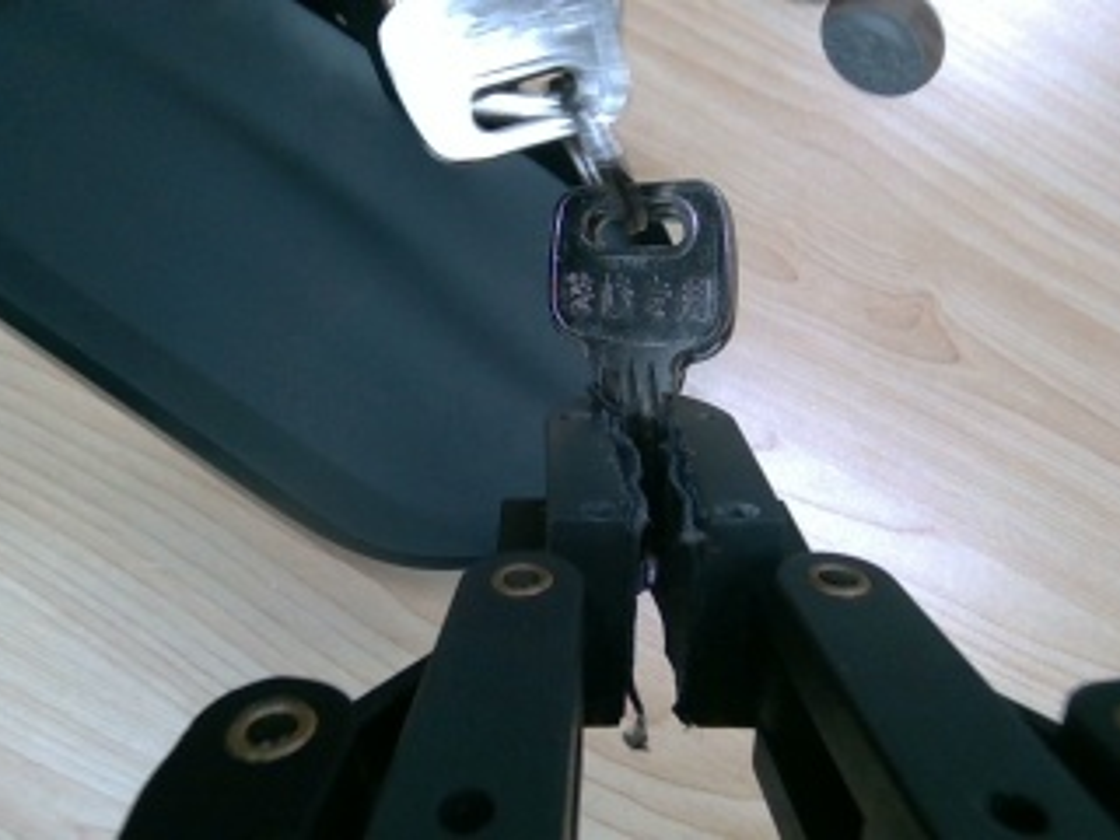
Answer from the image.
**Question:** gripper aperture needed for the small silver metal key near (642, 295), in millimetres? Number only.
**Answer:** 25

